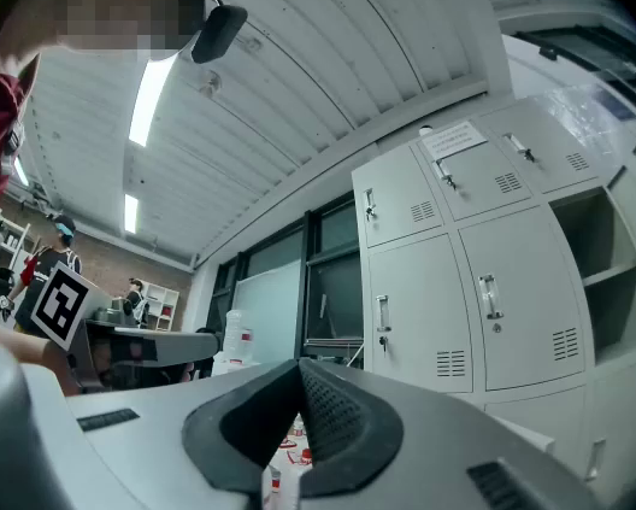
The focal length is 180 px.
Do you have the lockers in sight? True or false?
True.
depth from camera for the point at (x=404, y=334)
Approximately 0.46m.
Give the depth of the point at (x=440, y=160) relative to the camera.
Approximately 0.58m.
